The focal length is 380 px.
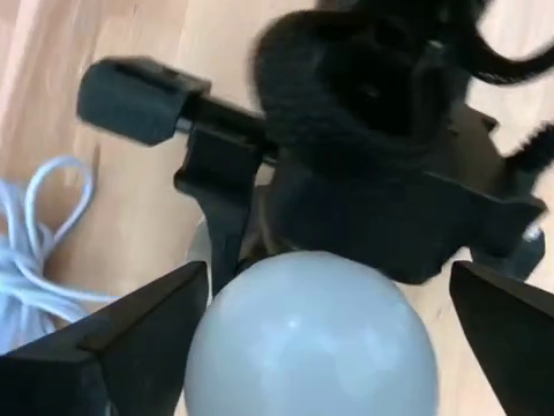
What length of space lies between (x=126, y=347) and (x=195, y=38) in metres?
0.194

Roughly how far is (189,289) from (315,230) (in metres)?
0.034

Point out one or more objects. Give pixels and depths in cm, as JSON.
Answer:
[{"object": "lightbulb", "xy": [312, 340], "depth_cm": 7.2}]

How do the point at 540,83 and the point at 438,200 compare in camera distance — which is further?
the point at 540,83

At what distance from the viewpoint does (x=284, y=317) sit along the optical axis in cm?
7.4

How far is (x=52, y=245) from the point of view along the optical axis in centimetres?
21.1

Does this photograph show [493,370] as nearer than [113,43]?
Yes

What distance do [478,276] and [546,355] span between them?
2.5cm

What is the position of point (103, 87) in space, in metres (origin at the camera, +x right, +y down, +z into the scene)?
(-0.053, -0.037, 0.116)

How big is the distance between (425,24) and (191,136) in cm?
8.0

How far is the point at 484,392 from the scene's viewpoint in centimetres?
22.7

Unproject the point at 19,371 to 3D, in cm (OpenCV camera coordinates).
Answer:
(-2.9, 1.9, 4.4)

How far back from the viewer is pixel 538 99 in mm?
223

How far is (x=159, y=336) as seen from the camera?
77 mm

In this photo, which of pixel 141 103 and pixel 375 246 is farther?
pixel 141 103

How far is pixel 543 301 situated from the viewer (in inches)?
2.96

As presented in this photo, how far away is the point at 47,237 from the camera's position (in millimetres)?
208

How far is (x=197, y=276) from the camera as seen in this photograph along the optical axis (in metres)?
0.098
